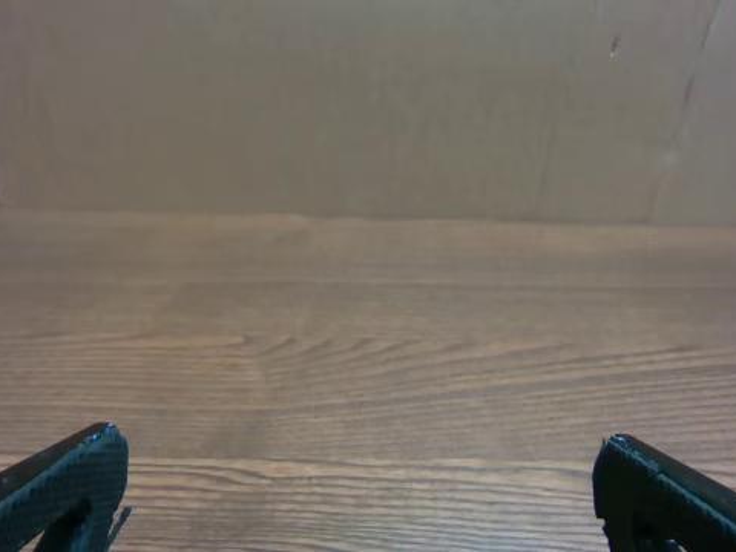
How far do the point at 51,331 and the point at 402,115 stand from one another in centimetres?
40.7

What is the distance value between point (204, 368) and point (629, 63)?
53.8 cm

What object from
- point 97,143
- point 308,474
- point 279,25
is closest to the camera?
point 308,474

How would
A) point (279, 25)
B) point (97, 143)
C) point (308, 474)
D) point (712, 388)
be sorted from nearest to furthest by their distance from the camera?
point (308, 474), point (712, 388), point (279, 25), point (97, 143)

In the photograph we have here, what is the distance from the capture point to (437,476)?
29.1cm

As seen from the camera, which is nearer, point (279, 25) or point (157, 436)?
point (157, 436)

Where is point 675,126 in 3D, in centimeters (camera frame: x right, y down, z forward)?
(36.0, -17.5, 58.0)

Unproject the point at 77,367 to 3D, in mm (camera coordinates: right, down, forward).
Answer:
(-213, 67, 361)

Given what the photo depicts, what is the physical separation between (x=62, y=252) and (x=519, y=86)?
0.522 meters

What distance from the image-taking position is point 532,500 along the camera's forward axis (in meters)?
0.278

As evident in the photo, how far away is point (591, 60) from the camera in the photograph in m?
0.542

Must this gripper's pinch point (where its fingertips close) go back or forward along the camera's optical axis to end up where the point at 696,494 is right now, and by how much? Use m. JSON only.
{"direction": "back", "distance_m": 0.026}

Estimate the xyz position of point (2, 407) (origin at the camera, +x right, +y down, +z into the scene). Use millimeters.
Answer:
(-241, 86, 323)

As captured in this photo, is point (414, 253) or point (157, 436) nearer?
point (157, 436)

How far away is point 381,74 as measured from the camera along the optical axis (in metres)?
0.543

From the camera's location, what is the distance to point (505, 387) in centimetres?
36.0

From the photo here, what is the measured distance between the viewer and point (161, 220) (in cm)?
59.2

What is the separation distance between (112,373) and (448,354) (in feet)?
0.817

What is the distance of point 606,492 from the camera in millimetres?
92

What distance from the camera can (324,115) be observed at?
22.15 inches

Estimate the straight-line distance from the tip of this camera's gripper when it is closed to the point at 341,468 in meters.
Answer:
0.214

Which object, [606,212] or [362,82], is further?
[606,212]

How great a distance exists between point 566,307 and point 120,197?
52.4 cm

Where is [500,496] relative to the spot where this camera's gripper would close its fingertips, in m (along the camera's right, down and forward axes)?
(0.076, 0.091, 0.185)

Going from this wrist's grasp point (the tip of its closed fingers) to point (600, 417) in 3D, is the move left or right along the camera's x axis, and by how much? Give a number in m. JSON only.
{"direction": "right", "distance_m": 0.159}

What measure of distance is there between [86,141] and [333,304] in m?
0.369

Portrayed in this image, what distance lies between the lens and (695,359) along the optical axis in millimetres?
396
